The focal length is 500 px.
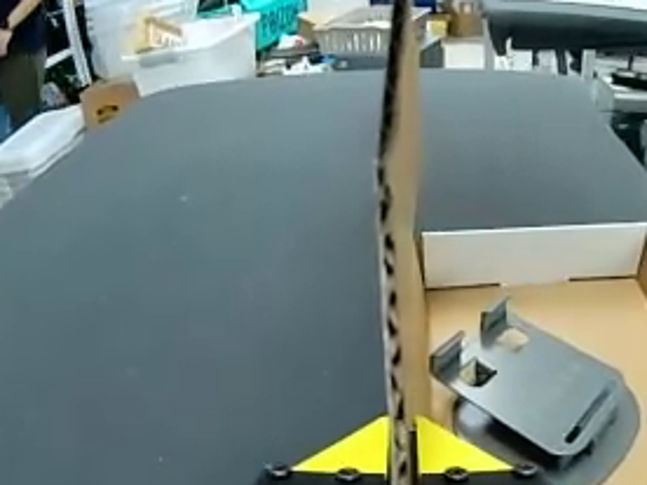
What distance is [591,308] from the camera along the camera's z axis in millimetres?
247

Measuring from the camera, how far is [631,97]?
1705mm

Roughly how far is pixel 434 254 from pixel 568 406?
0.386 feet

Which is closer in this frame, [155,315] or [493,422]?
[493,422]

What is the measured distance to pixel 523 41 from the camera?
1115mm

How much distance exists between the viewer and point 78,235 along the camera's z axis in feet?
1.33

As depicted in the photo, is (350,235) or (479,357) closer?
(479,357)

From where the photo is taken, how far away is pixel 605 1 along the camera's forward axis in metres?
1.19

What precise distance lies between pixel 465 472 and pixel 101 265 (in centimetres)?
34.3

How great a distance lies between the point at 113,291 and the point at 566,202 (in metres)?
0.34

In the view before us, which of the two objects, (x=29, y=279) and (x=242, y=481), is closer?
(x=242, y=481)

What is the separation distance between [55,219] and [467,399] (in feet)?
1.38

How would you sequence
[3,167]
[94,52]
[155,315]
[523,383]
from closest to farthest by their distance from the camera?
[523,383]
[155,315]
[3,167]
[94,52]

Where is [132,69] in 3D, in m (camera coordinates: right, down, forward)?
(-0.535, -0.464, 1.226)

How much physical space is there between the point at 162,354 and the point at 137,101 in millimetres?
583

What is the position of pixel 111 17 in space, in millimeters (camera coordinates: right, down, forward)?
(-871, -871, 1692)

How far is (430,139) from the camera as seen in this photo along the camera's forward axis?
456 millimetres

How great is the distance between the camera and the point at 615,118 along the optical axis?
1.77 meters

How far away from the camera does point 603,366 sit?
0.20 m

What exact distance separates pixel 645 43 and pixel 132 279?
1289mm

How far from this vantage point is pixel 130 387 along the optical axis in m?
0.26

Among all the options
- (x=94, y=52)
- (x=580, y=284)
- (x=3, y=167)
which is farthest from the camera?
(x=94, y=52)

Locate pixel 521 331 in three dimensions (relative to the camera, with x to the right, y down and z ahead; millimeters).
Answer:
(95, 44, 223)
